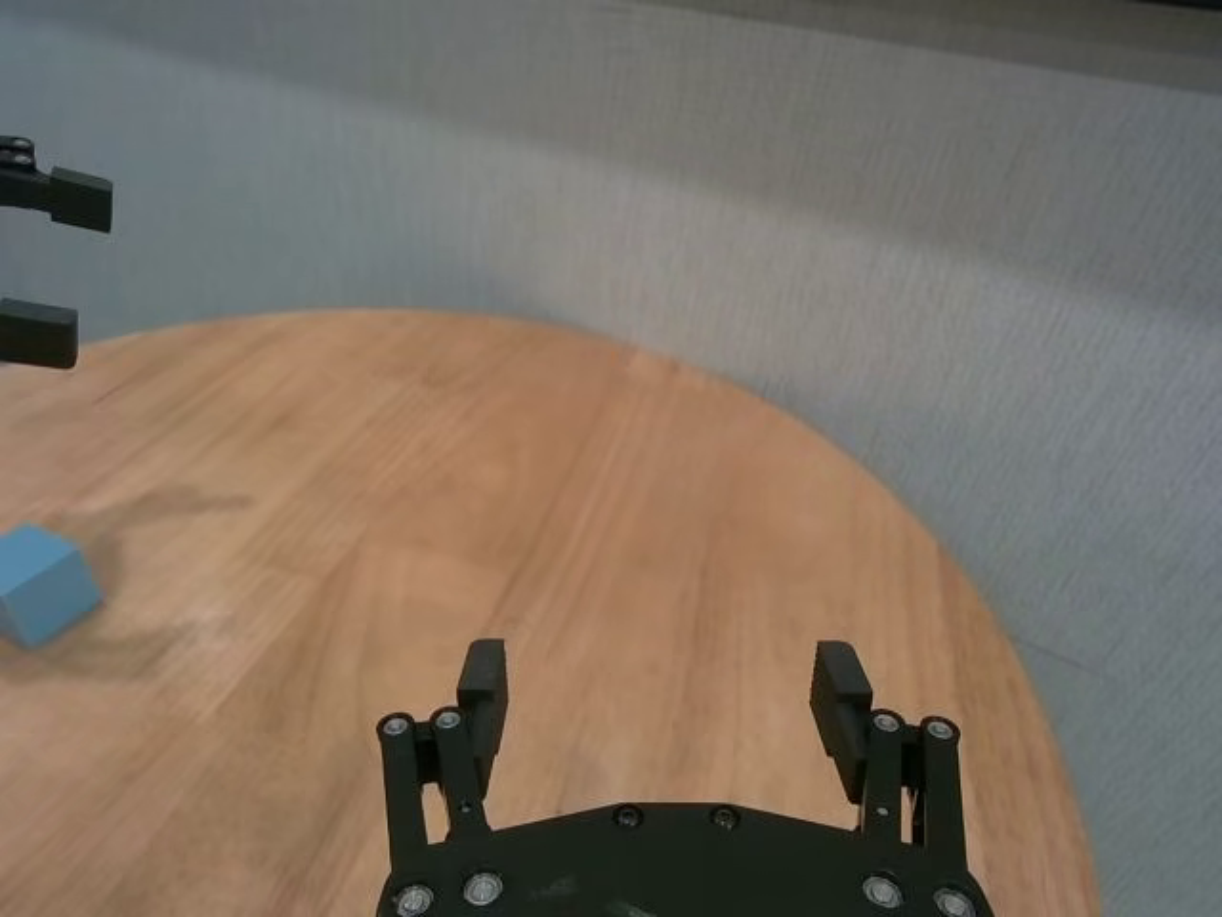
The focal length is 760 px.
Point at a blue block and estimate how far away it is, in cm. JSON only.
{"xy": [48, 591], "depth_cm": 28.2}
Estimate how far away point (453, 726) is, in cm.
13.9
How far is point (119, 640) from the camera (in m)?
0.292
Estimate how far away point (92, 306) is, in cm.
86.7
